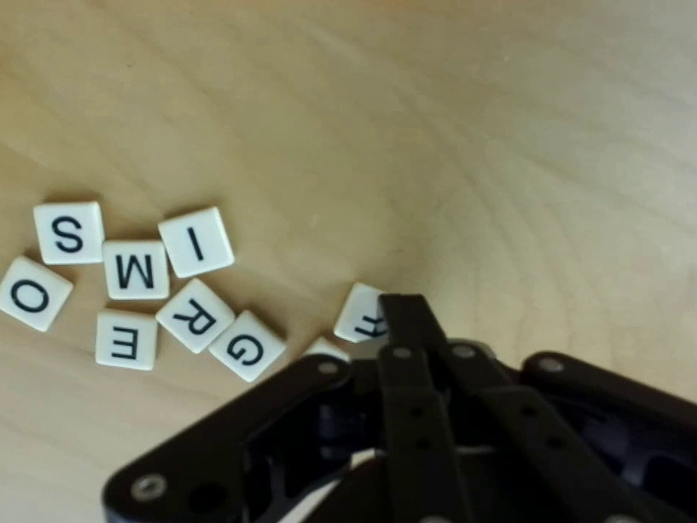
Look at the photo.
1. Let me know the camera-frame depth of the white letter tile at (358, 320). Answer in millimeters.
173 mm
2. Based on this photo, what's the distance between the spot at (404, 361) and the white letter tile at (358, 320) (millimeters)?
49 mm
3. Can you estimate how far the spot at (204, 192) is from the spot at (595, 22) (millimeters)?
121 mm
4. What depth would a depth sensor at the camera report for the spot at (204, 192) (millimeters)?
159 mm
